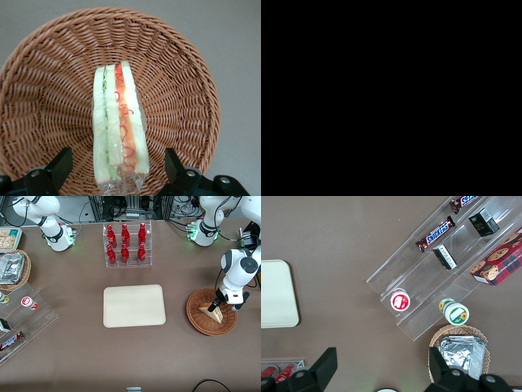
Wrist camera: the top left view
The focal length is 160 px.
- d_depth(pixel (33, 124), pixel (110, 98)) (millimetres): 55
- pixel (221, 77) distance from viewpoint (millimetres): 281
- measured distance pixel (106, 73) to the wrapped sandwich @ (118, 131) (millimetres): 77
